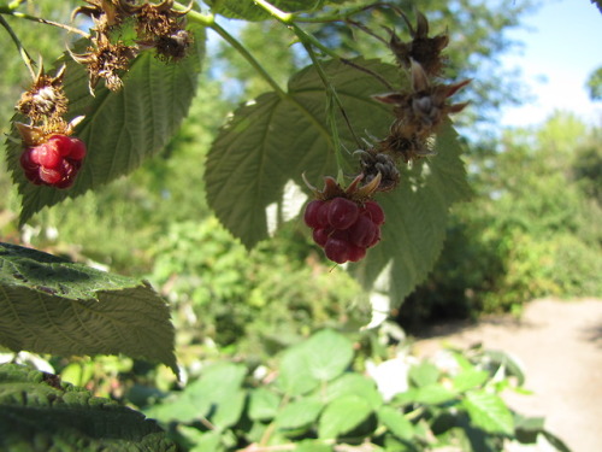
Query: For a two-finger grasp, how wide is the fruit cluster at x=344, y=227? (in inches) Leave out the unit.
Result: 0.5
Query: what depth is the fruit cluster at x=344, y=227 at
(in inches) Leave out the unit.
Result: 5.8
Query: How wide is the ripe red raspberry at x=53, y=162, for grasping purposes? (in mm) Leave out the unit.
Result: 12
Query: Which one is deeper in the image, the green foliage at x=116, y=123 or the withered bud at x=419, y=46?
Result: green foliage
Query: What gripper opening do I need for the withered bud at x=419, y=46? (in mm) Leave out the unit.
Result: 11
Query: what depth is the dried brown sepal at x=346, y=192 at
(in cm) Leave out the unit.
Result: 15.1
